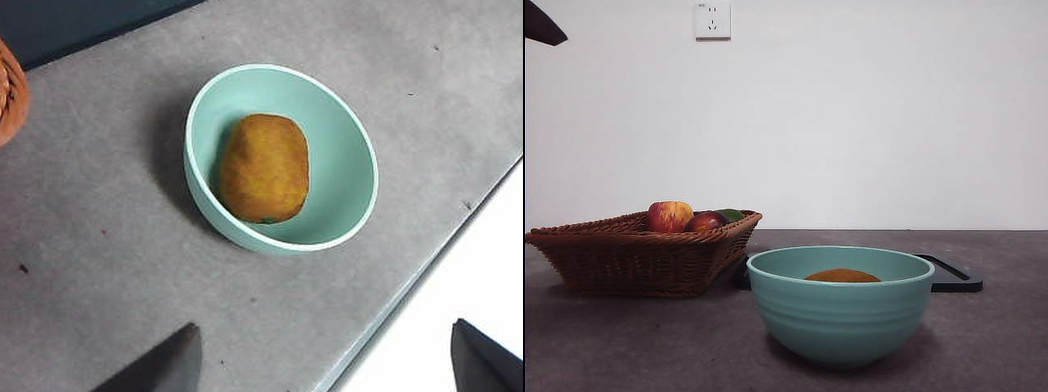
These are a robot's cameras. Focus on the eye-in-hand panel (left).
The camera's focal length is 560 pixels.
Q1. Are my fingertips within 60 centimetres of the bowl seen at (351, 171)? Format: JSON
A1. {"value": true}

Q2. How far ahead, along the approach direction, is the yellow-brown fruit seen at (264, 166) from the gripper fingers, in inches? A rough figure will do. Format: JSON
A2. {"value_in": 8}

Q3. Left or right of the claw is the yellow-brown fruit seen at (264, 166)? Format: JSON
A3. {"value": "left"}

